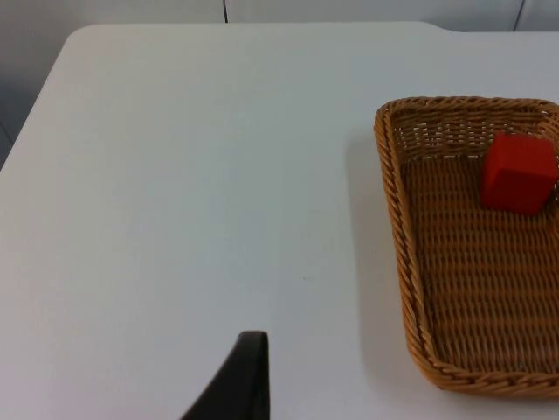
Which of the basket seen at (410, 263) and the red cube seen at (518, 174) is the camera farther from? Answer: the red cube
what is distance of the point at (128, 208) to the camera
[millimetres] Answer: ~524 mm
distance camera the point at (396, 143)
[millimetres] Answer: ~537 mm
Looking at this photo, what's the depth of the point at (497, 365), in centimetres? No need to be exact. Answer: ~41 cm
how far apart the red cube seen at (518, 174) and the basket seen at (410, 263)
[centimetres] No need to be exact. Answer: ~14 cm
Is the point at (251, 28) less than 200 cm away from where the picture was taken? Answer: yep
